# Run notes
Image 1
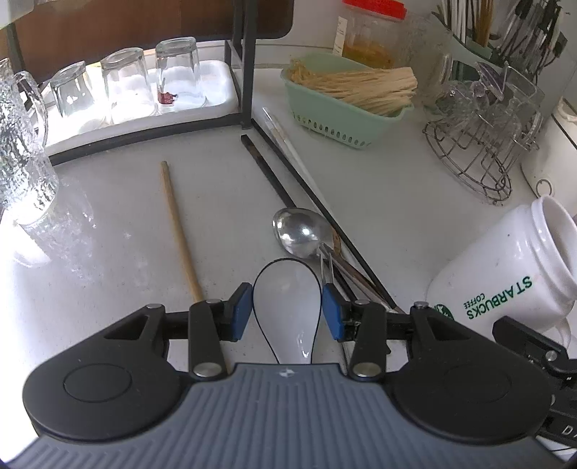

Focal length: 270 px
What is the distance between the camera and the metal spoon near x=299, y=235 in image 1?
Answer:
22.0 centimeters
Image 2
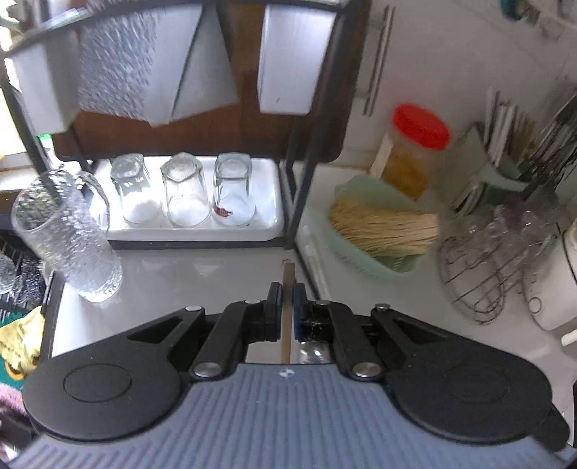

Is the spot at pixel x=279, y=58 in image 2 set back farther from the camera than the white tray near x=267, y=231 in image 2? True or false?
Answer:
false
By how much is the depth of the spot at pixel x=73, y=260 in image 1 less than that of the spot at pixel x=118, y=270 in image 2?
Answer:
11.7 centimeters
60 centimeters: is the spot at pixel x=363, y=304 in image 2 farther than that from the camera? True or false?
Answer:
false
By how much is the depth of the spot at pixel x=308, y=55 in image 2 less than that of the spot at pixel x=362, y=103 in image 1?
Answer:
9.4 centimeters
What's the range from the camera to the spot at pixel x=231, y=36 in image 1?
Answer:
26.3 centimeters
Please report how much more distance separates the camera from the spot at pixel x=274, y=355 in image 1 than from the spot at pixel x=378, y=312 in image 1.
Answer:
7.4 centimeters
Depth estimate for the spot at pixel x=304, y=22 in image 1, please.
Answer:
33.8 centimeters
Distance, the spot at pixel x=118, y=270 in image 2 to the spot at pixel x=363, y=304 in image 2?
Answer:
32.5 centimeters
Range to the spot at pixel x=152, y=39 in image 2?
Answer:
14.5 centimeters
